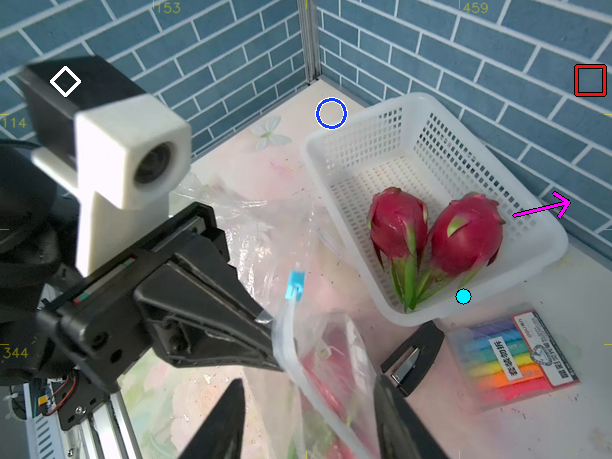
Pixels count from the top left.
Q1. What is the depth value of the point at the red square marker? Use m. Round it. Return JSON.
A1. {"value_m": 0.36}

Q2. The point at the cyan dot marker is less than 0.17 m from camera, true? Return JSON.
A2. {"value": false}

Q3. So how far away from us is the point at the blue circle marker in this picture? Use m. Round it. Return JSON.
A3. {"value_m": 0.68}

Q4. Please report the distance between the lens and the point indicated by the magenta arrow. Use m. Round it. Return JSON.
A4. {"value_m": 0.45}

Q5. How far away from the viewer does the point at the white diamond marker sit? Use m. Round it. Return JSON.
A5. {"value_m": 0.10}

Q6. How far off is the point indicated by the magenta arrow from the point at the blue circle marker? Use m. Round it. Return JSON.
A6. {"value_m": 0.49}

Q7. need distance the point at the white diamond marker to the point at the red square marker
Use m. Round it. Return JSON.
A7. {"value_m": 0.54}

